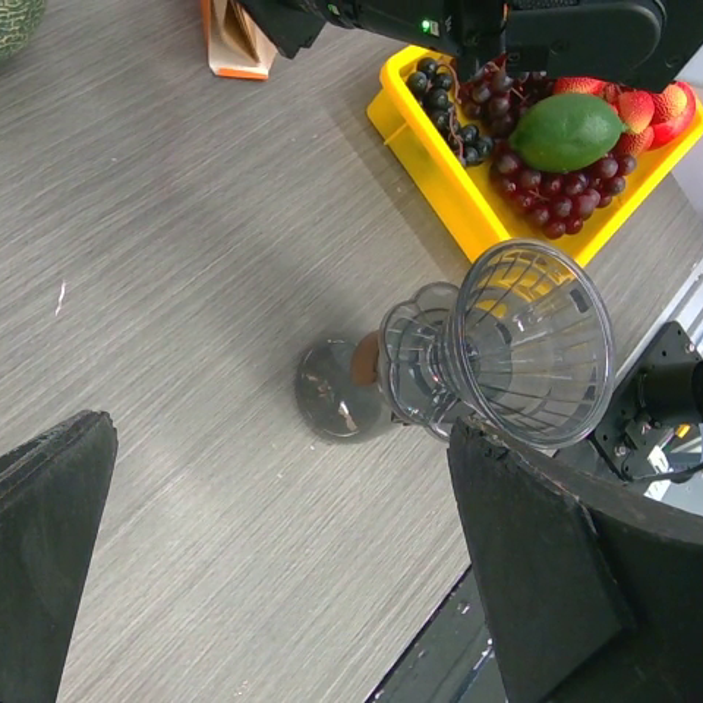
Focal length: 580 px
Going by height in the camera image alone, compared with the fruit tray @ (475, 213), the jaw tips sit lower.
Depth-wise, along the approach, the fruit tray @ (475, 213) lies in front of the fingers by 319 mm.
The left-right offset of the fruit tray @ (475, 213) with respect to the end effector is 160 mm to the right.
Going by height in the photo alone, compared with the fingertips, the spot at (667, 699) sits lower.
